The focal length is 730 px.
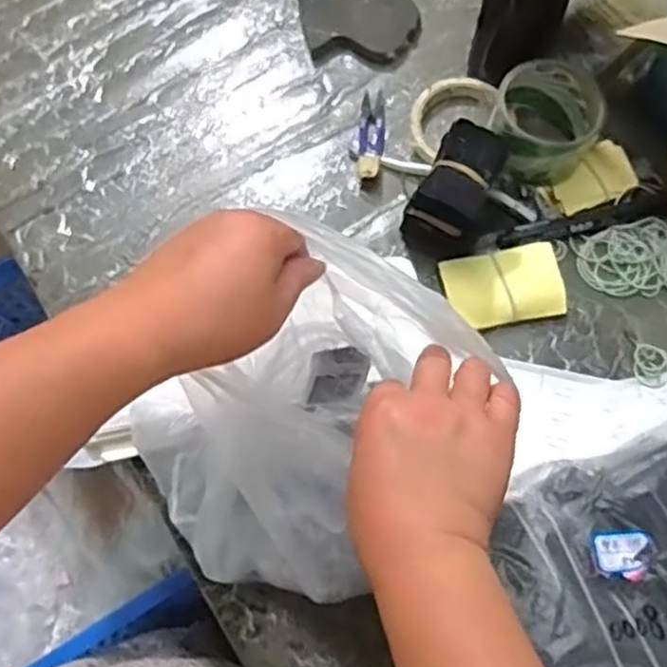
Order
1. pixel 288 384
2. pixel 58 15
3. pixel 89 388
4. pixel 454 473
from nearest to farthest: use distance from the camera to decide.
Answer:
pixel 89 388, pixel 454 473, pixel 288 384, pixel 58 15

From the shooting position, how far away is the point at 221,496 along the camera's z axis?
0.466 meters

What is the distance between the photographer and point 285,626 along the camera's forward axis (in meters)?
0.518

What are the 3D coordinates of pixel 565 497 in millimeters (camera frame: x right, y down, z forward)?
(146, 102, 472)

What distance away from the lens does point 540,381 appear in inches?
22.67

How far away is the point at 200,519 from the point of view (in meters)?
0.482

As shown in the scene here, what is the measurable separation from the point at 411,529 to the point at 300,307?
0.151 m

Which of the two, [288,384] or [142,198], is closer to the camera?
[288,384]

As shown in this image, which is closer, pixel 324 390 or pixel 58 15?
pixel 324 390

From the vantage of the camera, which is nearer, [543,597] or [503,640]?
[503,640]

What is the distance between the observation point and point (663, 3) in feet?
1.776

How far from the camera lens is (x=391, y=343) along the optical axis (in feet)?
1.548

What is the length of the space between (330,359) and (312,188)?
0.220 metres

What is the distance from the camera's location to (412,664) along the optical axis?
33.8 cm

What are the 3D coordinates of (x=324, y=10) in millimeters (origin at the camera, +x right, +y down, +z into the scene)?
(-9, -304, 672)

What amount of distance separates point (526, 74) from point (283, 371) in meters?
0.321

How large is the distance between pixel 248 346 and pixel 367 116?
13.74 inches

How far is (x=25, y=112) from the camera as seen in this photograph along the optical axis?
65.8 cm

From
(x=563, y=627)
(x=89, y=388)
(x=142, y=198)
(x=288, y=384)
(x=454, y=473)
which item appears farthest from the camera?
(x=142, y=198)

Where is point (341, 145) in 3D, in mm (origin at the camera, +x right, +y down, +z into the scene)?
(7, -168, 645)

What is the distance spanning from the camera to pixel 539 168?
58.8 cm

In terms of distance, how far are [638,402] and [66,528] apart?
0.717 m

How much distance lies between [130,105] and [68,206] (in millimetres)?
113
